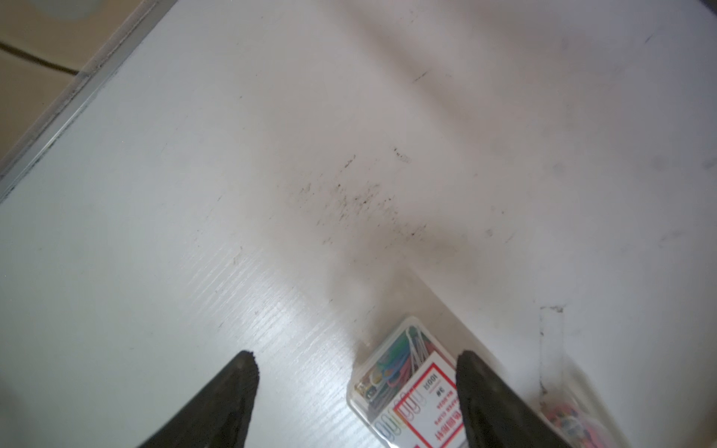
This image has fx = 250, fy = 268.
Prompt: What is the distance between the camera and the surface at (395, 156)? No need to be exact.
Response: The depth is 15 cm.

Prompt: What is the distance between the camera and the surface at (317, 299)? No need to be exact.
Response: The depth is 15 cm.

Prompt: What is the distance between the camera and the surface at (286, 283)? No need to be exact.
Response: The depth is 15 cm.

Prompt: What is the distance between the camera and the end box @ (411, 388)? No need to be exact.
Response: The depth is 12 cm.

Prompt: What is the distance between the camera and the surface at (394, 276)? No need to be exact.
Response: The depth is 14 cm.

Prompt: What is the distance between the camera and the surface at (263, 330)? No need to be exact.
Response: The depth is 15 cm.

